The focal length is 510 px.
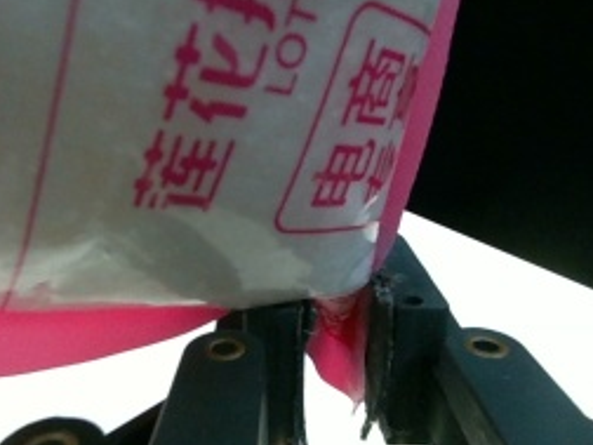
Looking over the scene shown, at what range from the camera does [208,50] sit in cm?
5.4

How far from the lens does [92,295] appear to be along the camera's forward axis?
71 mm

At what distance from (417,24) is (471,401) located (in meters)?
0.05

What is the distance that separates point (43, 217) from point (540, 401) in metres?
0.06

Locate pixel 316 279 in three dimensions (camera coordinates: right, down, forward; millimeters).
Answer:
(3, 9, 80)

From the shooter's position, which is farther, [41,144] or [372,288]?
[372,288]

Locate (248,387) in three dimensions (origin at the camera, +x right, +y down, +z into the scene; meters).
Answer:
(-0.006, 0.020, 0.063)

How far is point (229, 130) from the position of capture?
60mm

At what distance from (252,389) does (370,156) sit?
3.4 centimetres

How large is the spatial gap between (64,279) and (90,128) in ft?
0.08

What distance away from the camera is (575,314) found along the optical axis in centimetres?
25.5

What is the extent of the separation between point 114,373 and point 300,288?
5.01 inches

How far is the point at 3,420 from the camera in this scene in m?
0.16

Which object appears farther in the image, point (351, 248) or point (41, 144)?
point (351, 248)

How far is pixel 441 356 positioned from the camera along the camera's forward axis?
0.245 ft

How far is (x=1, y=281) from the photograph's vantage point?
0.212 feet

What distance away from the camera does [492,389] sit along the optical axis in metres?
0.06

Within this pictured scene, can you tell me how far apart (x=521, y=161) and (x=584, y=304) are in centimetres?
10.1

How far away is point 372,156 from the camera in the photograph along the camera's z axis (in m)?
0.07

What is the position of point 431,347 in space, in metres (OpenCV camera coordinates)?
(0.021, 0.019, 0.078)
